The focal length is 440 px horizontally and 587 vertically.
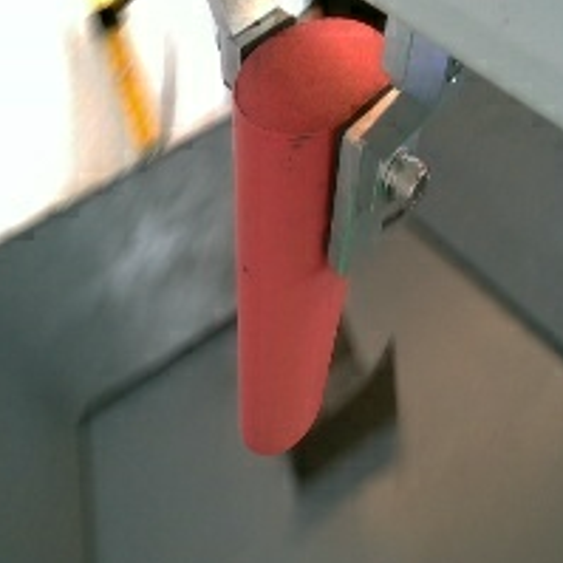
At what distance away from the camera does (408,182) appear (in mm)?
113

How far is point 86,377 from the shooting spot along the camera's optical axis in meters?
0.557

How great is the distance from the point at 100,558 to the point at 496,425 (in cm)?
40.0

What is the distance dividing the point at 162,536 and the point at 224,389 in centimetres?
14.6

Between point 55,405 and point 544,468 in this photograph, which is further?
point 55,405

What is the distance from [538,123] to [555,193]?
0.075m

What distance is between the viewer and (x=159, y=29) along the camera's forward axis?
0.654m

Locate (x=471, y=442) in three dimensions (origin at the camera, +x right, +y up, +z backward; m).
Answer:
(0.179, -0.114, -0.417)

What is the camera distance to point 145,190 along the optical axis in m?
0.613

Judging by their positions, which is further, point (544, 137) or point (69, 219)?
point (69, 219)

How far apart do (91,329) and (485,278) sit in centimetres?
49.3

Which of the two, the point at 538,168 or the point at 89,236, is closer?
the point at 538,168

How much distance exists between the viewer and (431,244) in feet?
1.987

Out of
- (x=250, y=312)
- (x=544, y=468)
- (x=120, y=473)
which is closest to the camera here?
(x=250, y=312)

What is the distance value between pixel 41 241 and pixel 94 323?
4.35 inches

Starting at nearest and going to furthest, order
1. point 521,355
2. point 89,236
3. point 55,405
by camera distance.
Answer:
point 521,355 < point 55,405 < point 89,236

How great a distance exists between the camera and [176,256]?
603 mm

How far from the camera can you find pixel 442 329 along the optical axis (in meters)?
0.512

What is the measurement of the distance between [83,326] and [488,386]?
482mm

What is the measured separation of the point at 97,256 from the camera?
587 millimetres

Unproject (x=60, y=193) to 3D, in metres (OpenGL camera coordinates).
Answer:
(-0.339, 0.101, -0.673)

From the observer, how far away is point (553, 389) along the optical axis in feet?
1.415

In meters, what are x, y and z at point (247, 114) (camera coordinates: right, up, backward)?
(-0.009, 0.034, -0.120)
